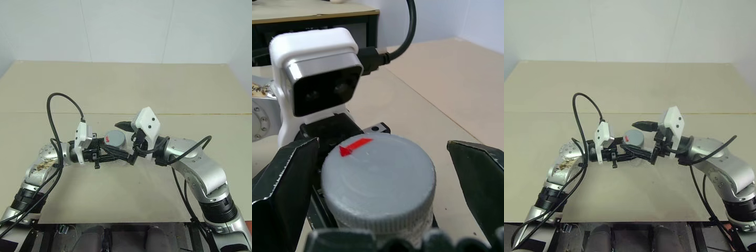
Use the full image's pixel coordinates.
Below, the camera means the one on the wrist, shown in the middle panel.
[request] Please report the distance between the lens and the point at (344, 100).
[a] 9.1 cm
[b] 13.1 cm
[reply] [b]
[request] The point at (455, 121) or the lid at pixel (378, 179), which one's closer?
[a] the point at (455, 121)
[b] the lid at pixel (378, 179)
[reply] [b]
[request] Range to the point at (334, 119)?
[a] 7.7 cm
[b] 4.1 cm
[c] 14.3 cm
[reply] [c]
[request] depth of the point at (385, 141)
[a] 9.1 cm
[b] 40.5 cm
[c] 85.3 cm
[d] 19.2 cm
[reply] [a]
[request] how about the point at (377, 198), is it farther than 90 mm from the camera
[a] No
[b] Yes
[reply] [a]
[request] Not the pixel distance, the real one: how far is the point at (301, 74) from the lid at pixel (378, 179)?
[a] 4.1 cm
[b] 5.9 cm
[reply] [b]
